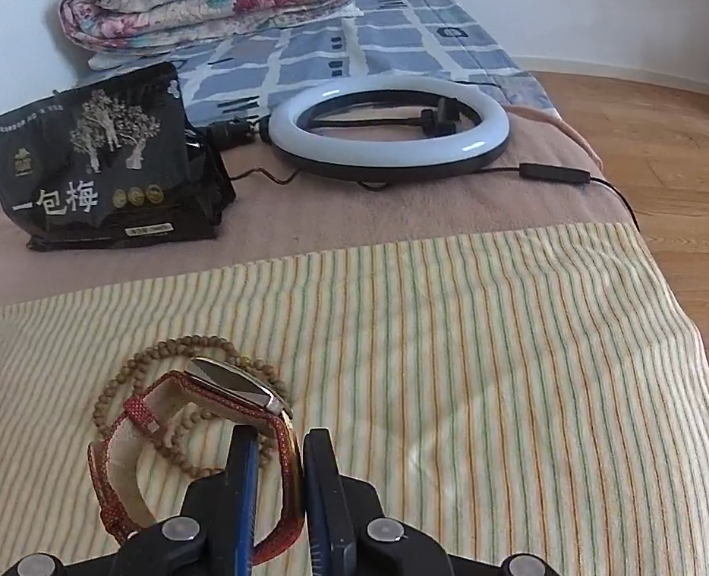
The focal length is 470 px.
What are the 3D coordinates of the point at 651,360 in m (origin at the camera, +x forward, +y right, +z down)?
(0.251, 0.191, 0.041)

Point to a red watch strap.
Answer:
[281, 495]

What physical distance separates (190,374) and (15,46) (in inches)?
44.09

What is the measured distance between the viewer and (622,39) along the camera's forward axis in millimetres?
1329

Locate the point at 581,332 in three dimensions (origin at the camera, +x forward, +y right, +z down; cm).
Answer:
(27.4, 14.7, 2.6)

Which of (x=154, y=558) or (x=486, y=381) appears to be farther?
(x=486, y=381)

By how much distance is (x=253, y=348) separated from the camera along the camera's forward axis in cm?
28.9

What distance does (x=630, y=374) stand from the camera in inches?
9.68

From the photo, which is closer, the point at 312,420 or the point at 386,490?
the point at 386,490

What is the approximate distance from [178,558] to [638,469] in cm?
24.2

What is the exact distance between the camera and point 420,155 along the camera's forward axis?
383 mm

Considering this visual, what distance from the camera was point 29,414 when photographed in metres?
0.261

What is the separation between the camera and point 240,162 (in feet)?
1.542

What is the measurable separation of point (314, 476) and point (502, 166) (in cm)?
38.7

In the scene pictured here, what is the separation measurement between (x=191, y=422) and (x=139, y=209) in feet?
0.663

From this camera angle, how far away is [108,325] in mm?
315

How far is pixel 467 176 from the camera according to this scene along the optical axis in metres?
0.410

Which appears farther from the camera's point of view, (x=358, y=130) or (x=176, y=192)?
(x=358, y=130)
